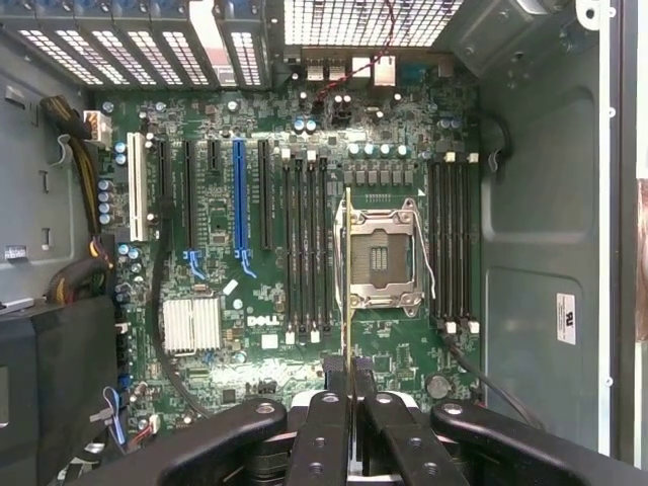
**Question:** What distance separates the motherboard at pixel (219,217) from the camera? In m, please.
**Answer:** 0.333

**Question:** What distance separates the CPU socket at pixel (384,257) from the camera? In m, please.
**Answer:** 0.342

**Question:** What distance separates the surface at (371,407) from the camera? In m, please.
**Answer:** 0.106

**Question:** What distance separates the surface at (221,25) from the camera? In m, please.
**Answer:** 0.229

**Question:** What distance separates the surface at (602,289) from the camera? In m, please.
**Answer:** 0.203

